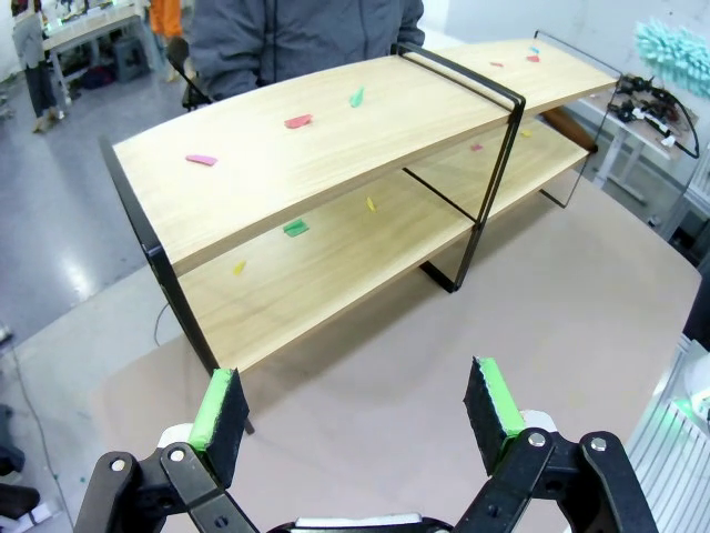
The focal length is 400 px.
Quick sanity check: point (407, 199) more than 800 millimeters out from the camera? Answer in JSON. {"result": false}
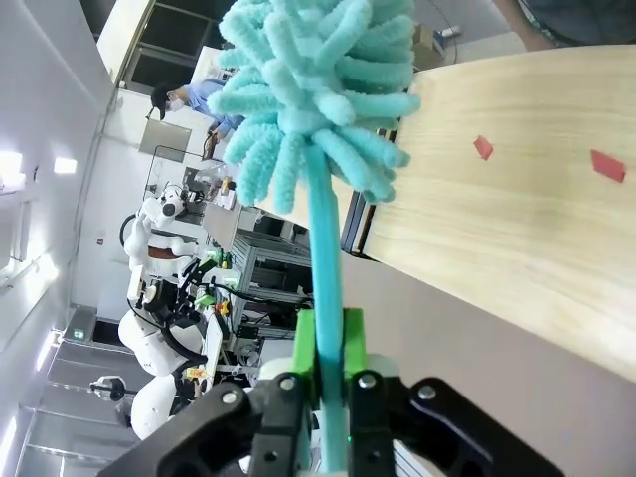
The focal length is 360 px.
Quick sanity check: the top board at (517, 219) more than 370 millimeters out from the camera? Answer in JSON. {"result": false}
